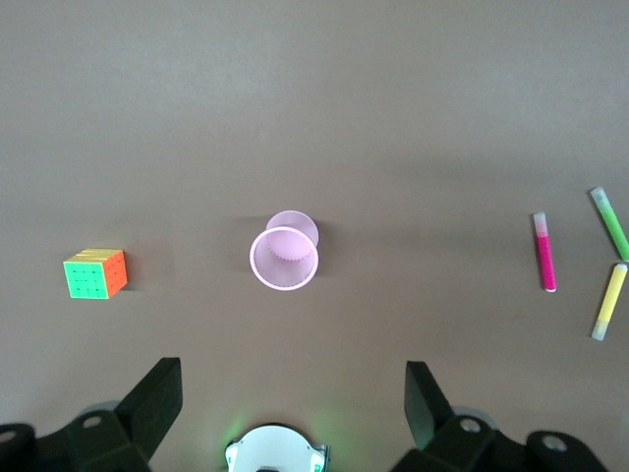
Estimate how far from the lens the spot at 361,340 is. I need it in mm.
The depth of the spot at 361,340 is 645 millimetres.

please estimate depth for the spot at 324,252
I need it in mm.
In camera coordinates, the spot at 324,252 has a depth of 599 millimetres.

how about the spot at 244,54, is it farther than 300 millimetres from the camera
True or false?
True.

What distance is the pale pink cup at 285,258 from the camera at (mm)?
The range from the camera to the pale pink cup at 285,258 is 598 millimetres.

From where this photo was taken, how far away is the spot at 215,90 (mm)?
From the viewpoint of this photo, the spot at 215,90 is 530 millimetres away.

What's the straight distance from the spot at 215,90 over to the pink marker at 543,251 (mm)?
The spot at 215,90 and the pink marker at 543,251 sit about 538 millimetres from each other.

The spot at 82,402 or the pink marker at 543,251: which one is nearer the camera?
In the comparison between the spot at 82,402 and the pink marker at 543,251, the closer to the camera is the pink marker at 543,251.

